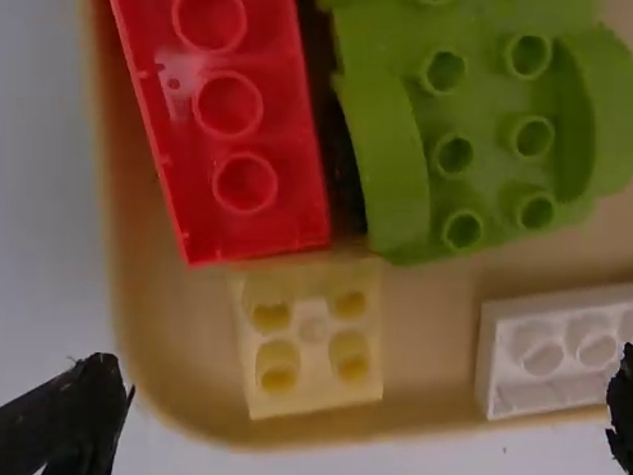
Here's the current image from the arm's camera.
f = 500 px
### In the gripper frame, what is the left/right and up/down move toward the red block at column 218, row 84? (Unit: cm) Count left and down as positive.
2.8, -5.1

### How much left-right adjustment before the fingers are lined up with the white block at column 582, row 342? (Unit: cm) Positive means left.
-6.1

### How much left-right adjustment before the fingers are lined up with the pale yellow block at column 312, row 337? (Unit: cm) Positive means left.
1.2

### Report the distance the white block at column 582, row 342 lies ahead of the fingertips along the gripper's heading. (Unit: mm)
37

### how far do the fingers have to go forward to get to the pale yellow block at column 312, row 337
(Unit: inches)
0.7

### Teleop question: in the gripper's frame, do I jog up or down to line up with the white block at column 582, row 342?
down

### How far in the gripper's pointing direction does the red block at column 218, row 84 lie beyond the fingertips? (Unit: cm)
2.4

